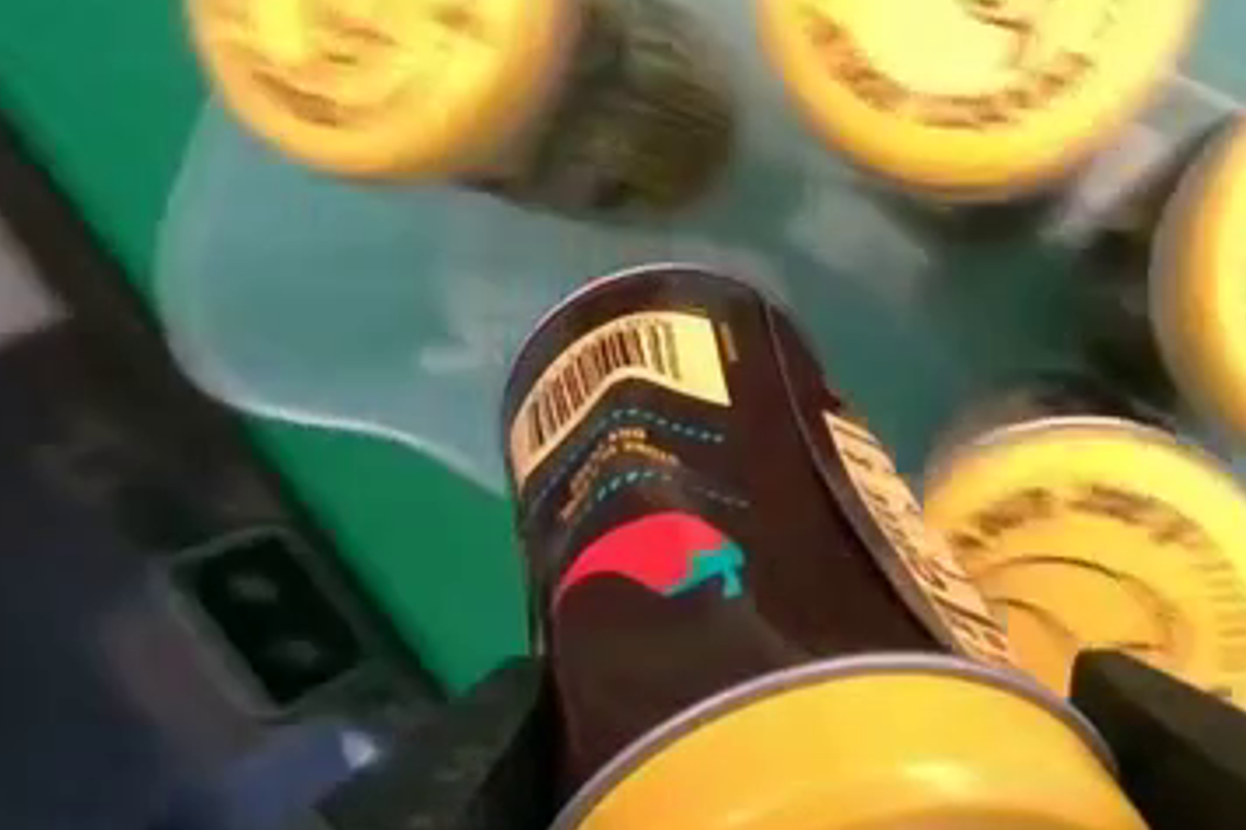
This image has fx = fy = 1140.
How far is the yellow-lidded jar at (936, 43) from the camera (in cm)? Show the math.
Real size: about 4.7 cm
Edges: (764, 43), (1184, 43)
Size in pixels = 1184 - 764 = 420 px
Depth = focal length * real size / size in pixels = 1140 * 4.7 / 420 = 12.8 cm
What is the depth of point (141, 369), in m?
0.285
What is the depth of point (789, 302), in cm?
24.8
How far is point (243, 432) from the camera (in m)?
0.287
